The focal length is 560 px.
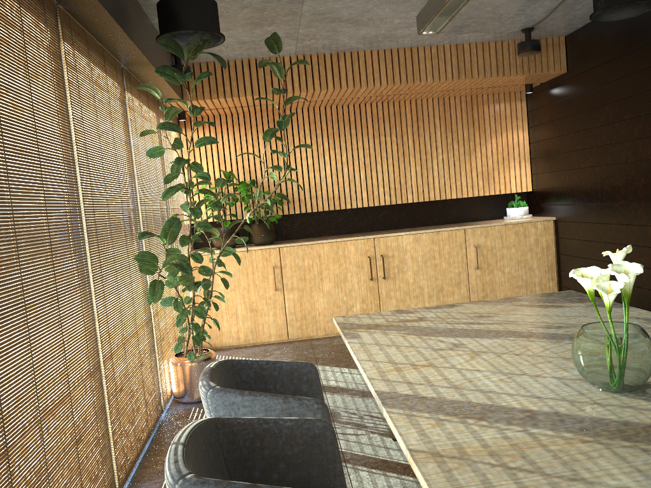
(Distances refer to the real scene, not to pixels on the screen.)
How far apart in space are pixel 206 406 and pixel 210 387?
0.29 ft

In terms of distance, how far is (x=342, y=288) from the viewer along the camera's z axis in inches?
289

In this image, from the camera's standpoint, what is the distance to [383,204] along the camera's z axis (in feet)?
26.0

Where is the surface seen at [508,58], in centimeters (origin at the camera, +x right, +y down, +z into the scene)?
(223, -226, 686)

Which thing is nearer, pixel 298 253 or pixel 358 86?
pixel 358 86

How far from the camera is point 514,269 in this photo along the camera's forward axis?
7545 mm

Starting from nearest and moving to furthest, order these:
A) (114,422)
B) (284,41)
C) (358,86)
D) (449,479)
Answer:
(449,479)
(114,422)
(284,41)
(358,86)

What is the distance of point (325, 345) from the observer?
22.8 ft

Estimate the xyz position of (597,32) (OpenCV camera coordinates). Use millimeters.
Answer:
(2997, -2333, 6203)

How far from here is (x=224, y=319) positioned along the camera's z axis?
23.7ft

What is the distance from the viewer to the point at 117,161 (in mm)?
4336

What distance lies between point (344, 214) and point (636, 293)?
381cm

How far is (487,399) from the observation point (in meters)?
2.21

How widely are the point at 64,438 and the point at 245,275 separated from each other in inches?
175

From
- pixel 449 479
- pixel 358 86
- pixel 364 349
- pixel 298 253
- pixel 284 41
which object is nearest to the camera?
pixel 449 479

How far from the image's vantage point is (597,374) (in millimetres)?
2112

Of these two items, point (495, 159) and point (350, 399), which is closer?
point (350, 399)

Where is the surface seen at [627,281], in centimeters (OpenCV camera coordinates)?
(114, 14, 213)

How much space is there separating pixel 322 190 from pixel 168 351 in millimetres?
3305

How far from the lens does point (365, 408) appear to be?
15.5ft

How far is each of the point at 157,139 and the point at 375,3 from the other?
104 inches

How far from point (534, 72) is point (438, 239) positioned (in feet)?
7.72

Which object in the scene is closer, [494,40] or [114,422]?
[114,422]
